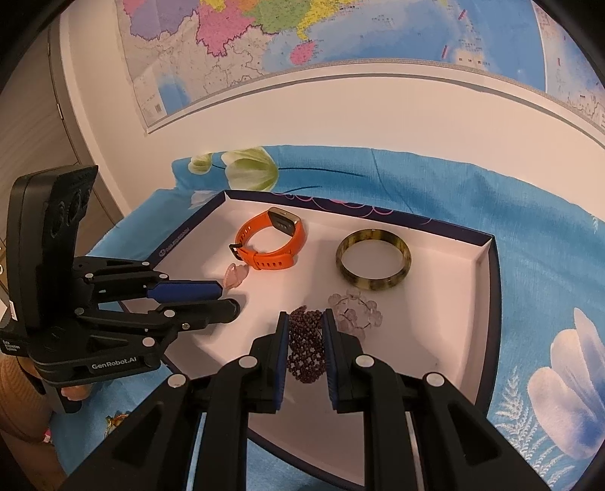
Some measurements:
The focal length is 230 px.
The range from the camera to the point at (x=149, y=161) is 0.548 m.
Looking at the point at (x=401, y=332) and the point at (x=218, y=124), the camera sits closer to the point at (x=401, y=332).
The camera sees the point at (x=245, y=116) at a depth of 0.301 m.
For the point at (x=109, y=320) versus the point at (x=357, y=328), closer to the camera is the point at (x=109, y=320).
